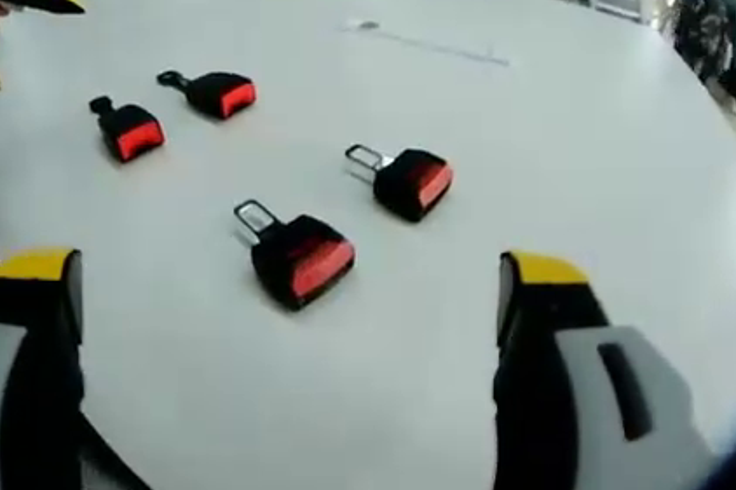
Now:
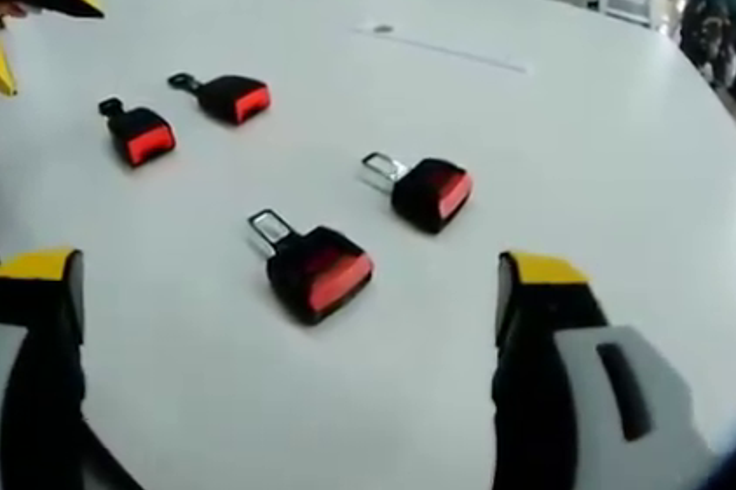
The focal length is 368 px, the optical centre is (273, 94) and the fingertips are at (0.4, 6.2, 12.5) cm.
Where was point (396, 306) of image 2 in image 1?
[380, 292]
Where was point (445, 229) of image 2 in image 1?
[426, 217]
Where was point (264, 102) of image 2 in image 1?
[250, 97]
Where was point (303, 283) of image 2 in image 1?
[286, 270]
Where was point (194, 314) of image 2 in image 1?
[183, 304]
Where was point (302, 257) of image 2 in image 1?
[285, 245]
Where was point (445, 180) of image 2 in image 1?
[426, 170]
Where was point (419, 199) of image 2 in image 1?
[400, 189]
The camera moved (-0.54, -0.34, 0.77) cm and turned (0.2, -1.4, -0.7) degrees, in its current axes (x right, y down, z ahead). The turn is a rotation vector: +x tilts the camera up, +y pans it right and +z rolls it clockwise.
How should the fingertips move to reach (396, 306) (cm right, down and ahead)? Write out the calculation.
In image 1: (380, 292)
Lens distortion: too large to triangulate
Depth ≈ 18.0 cm
Right of the camera ≈ 7.2 cm
Down from the camera ≈ 12.3 cm
Offset = (right, down, depth) - fingertips = (7.2, 12.3, 18.0) - (0.4, 6.2, 12.5) = (6.8, 6.1, 5.5) cm
Between the fingers? no
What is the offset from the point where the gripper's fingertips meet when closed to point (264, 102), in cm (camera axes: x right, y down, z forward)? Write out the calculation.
In image 1: (250, 97)
Lens distortion: small
With the camera's turn undone = (250, 97) rotated by (-0.2, 1.4, 0.7) degrees = (259, 98)
Parallax in x = 259 - 264 = -5 px, too small to triangulate
Depth ≈ 37.9 cm
Right of the camera = (x - centre x) × depth / focal length = (264 - 273) × 37.9 / 368 = -0.9 cm
Down from the camera = (y - centre y) × depth / focal length = (102 - 94) × 37.9 / 368 = 0.8 cm
Offset = (right, down, depth) - fingertips = (-0.9, 0.8, 37.9) - (0.4, 6.2, 12.5) = (-1.3, -5.4, 25.4) cm
Between the fingers? no
